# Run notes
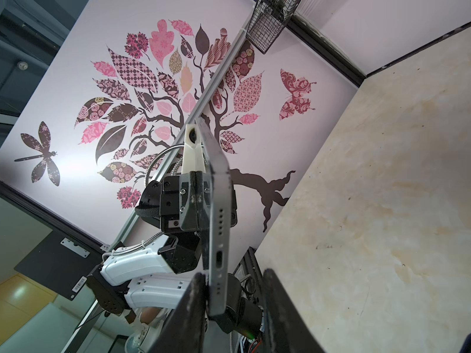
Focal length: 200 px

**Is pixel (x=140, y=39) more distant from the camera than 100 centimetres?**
No

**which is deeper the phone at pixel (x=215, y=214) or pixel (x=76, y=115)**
Pixel (x=76, y=115)

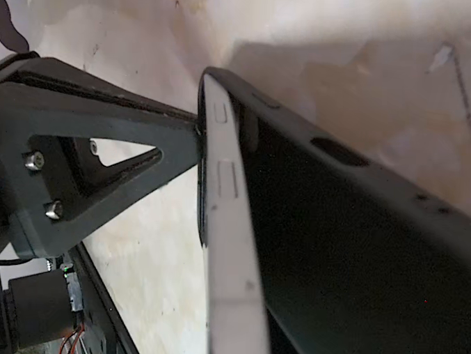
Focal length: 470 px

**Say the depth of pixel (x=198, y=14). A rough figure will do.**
Roughly 20 centimetres

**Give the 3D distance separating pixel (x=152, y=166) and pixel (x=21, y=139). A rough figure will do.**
Roughly 5 centimetres

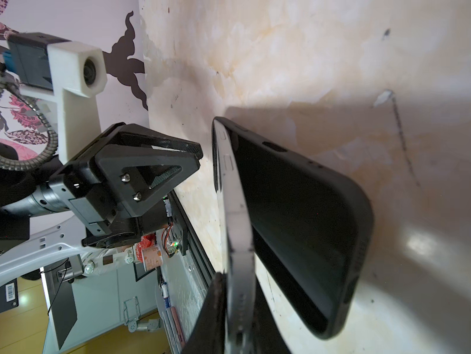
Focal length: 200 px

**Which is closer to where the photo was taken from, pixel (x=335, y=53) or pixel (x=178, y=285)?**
Pixel (x=335, y=53)

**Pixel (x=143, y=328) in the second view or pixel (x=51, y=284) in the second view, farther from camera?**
Pixel (x=51, y=284) in the second view

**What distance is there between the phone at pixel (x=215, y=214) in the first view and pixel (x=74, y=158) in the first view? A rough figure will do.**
Roughly 84 centimetres

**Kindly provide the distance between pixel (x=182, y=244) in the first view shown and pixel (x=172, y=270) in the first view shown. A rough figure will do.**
Roughly 7 centimetres

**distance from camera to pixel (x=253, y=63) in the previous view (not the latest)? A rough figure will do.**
Roughly 17 centimetres

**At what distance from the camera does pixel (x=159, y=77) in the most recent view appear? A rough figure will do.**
Roughly 38 centimetres

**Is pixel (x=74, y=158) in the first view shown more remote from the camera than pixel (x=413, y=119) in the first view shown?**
Yes

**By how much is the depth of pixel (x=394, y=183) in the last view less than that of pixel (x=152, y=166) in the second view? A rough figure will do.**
11 centimetres

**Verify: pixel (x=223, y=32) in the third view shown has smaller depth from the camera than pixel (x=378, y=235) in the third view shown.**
No

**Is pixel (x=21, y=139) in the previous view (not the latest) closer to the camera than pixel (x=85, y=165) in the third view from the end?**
Yes

